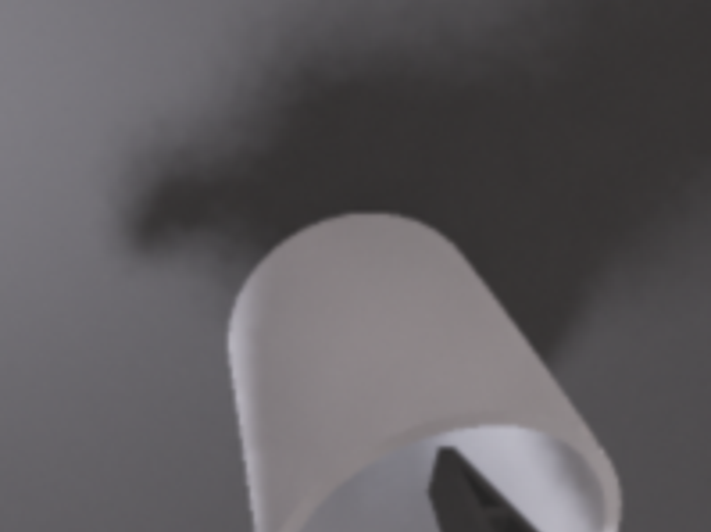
Which one is more distant from the lens: the mug near (369, 383) or pixel (87, 5)?
pixel (87, 5)
Less than 6 inches between the lens and pixel (151, 233)? Yes or no?
no
Compute the depth of pixel (234, 315) in camera coordinates.
8.0 inches
